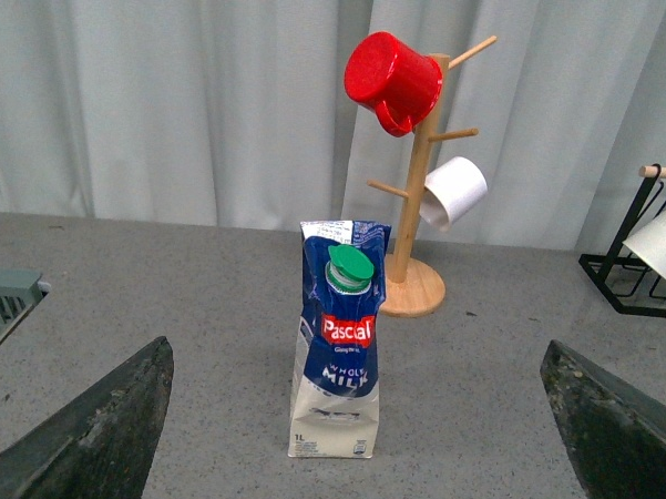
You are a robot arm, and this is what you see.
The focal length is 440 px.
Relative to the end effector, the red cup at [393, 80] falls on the right.
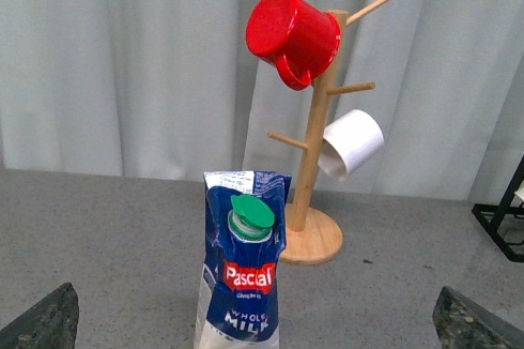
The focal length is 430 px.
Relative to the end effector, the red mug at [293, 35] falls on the right.
